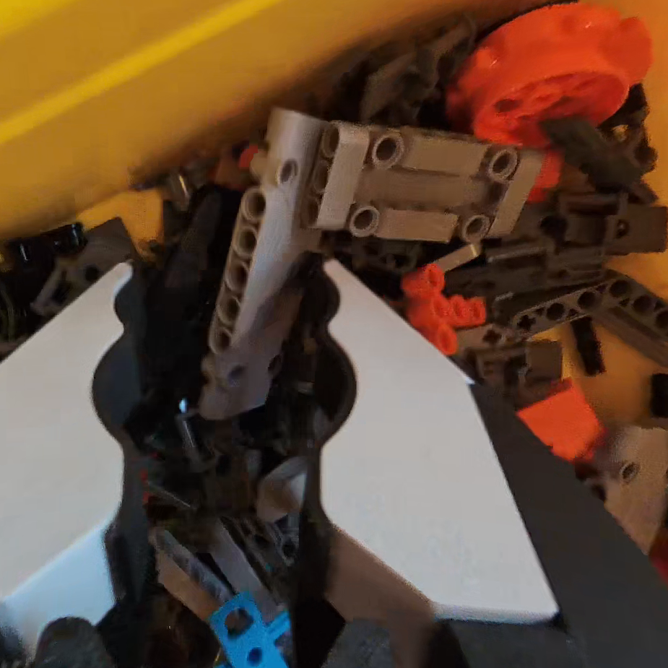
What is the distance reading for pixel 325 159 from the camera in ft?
0.384

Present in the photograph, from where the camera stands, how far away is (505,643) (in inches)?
2.54

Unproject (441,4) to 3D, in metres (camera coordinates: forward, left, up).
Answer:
(0.119, -0.020, 0.065)

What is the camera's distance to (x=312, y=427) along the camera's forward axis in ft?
0.481

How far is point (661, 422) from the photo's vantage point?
161mm

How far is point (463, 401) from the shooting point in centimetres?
9.5

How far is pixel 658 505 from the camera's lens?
16.6 centimetres

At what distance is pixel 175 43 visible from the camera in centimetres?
7.9

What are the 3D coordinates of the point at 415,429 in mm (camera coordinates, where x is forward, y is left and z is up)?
(89, -11, -14)

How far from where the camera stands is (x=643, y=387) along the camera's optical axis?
18.2cm

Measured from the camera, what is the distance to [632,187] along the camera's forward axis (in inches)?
5.98

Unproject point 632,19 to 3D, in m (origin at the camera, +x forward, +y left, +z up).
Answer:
(0.126, -0.057, 0.063)
